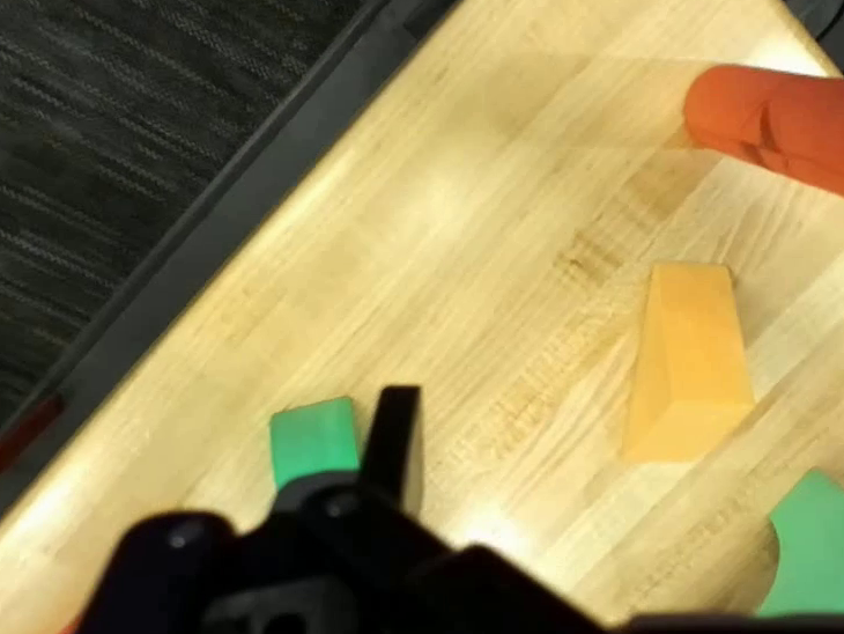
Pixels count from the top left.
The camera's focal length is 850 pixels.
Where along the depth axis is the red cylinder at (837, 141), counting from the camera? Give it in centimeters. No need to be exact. About 26 centimeters
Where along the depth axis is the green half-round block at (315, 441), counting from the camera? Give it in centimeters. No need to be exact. About 37 centimeters
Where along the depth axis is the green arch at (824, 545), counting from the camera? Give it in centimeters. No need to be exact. About 41 centimeters
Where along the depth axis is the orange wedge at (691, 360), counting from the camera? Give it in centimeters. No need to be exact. About 37 centimeters
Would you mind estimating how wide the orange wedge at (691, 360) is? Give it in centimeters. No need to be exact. About 5 centimeters
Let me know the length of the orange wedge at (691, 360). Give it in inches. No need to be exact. About 4 inches
